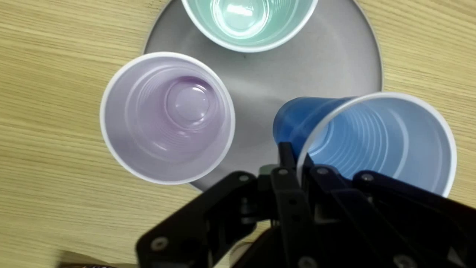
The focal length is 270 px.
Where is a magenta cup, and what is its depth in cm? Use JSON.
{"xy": [167, 115], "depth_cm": 30.1}
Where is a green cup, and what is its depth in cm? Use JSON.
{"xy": [245, 26], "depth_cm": 29.2}
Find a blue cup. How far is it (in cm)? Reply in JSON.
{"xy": [386, 137], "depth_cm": 18.9}
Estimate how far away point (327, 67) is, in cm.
31.0
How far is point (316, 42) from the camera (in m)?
0.303
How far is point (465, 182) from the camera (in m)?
0.359
